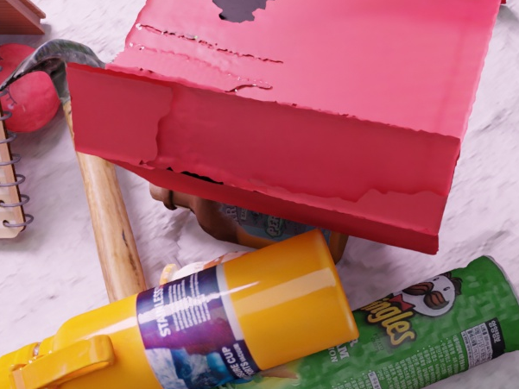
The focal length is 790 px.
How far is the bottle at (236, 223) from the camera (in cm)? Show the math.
Edge pixels: (152, 197), (346, 246)
Physical span ≈ 15.4 cm
Span in pixels = √((346 - 152)² + (246 - 197)²) = 200 px
Depth = focal length · physical span / span in pixels = 790 · 15.4 / 200 = 60.8 cm
